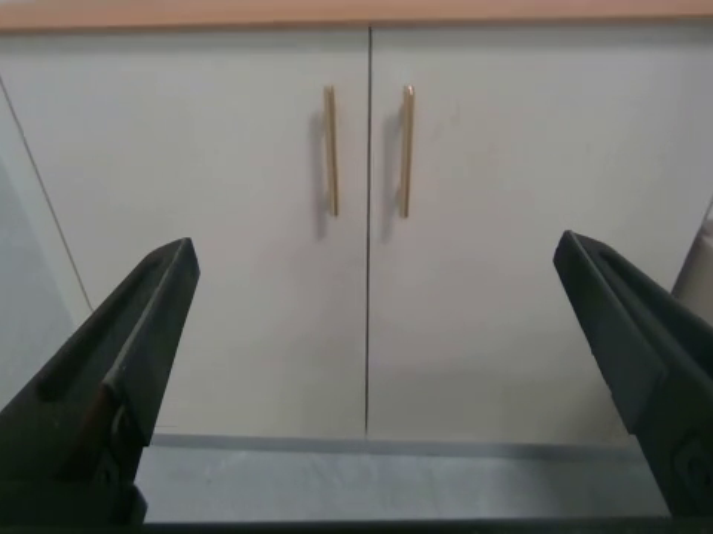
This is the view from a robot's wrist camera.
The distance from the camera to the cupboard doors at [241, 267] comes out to 63.2 cm.
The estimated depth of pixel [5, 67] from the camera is 49.6 cm.
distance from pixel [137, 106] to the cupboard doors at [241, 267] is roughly 22.7 cm
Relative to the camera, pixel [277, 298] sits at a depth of 66.2 cm.
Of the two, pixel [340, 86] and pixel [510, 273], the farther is pixel [510, 273].
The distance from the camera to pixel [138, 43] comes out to 48.2 cm.
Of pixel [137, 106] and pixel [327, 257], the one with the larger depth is pixel [327, 257].
